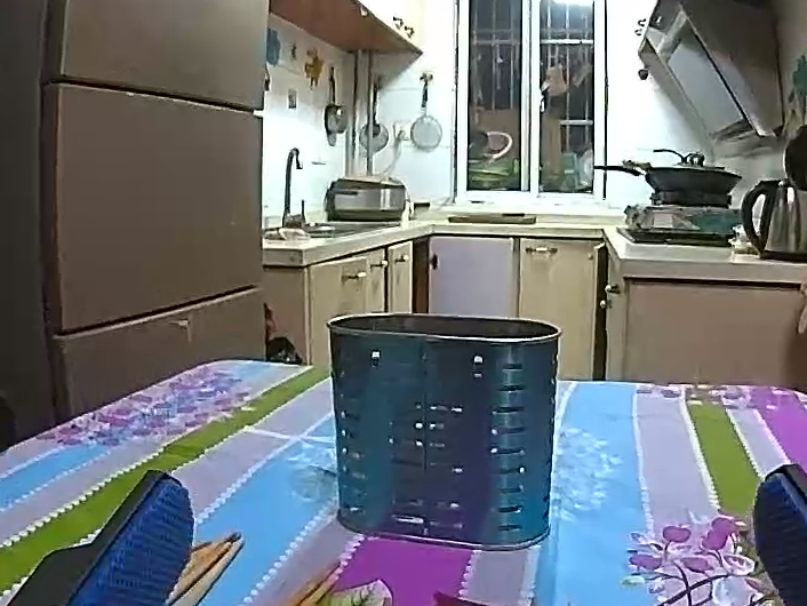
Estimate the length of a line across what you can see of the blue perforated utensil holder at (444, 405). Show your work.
Real size ≈ 14.2 cm
Edges: (336, 424), (553, 435)
Size in the image = √((553 − 336)² + (435 − 424)²) = 217 px
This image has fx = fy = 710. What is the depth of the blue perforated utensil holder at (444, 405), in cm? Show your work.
Distance = focal length × real size ÷ size in the image = 710 × 14.2 ÷ 217 = 46.5 cm
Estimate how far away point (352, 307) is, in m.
2.107
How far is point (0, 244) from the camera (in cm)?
86.8
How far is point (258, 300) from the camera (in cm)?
135.8
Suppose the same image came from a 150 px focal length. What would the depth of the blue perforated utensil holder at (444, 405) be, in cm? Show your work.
Distance = focal length × real size ÷ size in the image = 150 × 14.2 ÷ 217 = 9.8 cm
